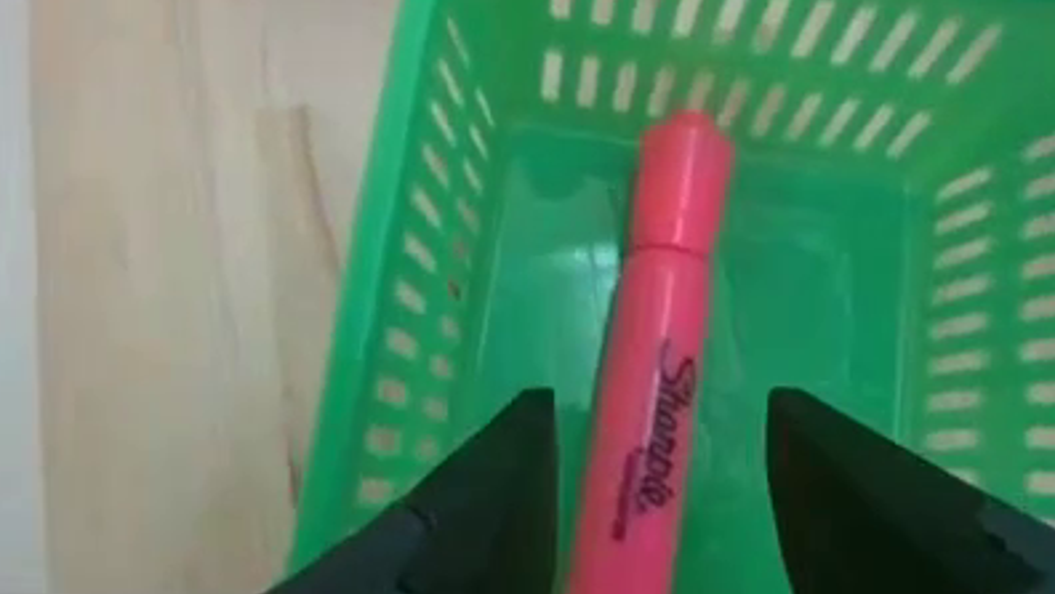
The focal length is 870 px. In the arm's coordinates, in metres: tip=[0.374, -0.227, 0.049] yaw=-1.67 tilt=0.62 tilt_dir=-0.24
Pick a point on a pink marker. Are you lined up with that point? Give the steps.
Pink marker: pixel (662, 291)
Going straight down, the gripper lands at: (615, 435)
Offset right in the image: about 0.009 m
Offset up in the image: about 0.025 m
Image right, in the arm's axes = (cos(yaw), sin(yaw)) = (cos(-1.67), sin(-1.67)) = (-0.099, -0.995)
Image up, in the arm's axes = (-sin(yaw), cos(yaw)) = (0.995, -0.099)
Move = offset right * image right + offset up * image up = 0.009 * (-0.099, -0.995) + 0.025 * (0.995, -0.099) = (0.024, -0.011) m
New position = tip + move = (0.374, -0.227) + (0.024, -0.011) = (0.398, -0.238) m
Distance to move = sqrt(0.024^2 + (-0.011)^2) = 0.026 m
Lined up (within 0.02 m)? 0.026 >= 0.02, so no
